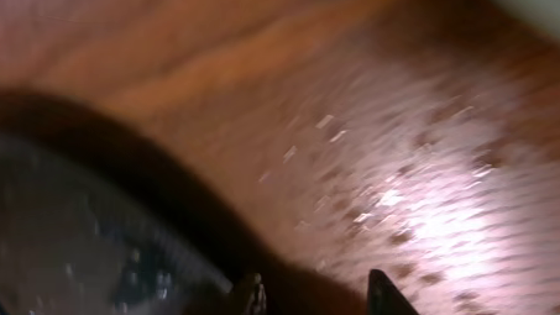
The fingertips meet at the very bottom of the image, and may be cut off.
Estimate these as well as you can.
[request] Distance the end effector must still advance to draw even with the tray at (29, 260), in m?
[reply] 0.152 meters
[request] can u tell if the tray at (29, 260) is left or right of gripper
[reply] left
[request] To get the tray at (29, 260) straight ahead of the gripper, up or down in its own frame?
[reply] down
